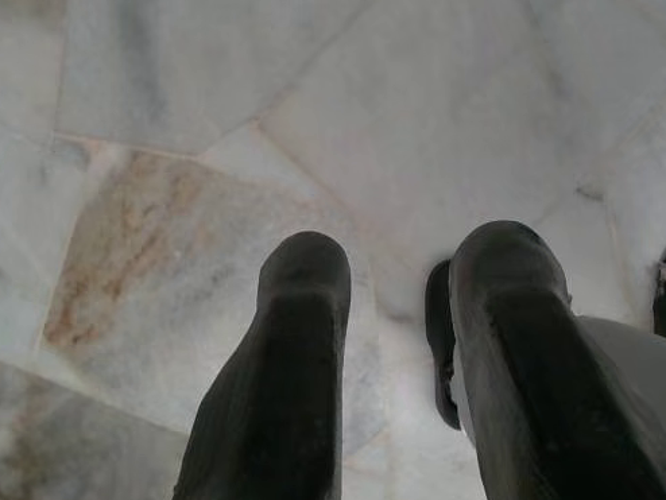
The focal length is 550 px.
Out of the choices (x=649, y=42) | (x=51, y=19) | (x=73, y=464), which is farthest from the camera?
(x=73, y=464)

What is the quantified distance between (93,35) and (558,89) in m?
0.52

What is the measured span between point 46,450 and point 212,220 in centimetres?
35.0

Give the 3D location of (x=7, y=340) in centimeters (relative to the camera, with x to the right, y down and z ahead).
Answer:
(-38.7, 10.7, 66.5)

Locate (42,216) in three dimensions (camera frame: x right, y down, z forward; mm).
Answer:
(-338, -40, 646)

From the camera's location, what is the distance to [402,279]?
1.997 ft

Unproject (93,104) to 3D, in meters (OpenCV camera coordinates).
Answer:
(-0.272, -0.166, 0.625)

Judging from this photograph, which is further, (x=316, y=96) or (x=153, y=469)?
(x=153, y=469)

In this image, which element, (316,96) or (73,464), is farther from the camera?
(73,464)

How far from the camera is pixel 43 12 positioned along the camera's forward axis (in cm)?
62.1

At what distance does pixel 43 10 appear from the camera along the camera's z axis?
62.1 centimetres

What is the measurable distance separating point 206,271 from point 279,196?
12.2cm

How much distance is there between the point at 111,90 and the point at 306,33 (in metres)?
0.23

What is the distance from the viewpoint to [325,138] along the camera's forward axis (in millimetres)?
600

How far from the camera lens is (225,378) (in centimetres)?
6.9

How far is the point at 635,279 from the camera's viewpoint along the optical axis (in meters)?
0.58

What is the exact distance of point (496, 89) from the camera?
57.5 cm

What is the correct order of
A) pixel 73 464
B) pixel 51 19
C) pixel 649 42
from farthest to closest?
1. pixel 73 464
2. pixel 51 19
3. pixel 649 42

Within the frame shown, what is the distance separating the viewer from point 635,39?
554 mm

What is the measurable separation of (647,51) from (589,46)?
0.203 feet

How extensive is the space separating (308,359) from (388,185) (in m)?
0.54

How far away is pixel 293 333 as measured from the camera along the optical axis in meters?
0.07

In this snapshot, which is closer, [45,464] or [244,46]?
[244,46]
